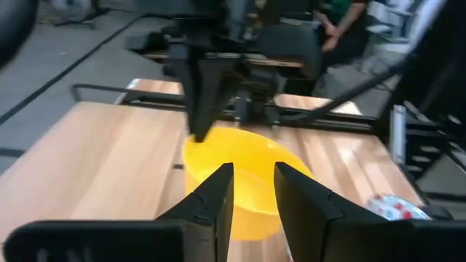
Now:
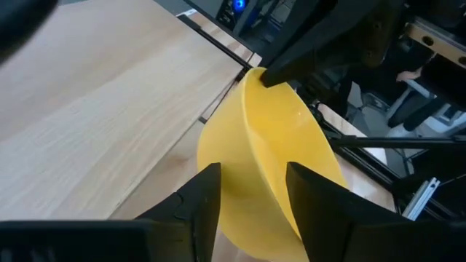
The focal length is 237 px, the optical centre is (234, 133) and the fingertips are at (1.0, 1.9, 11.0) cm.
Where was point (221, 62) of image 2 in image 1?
[170, 117]
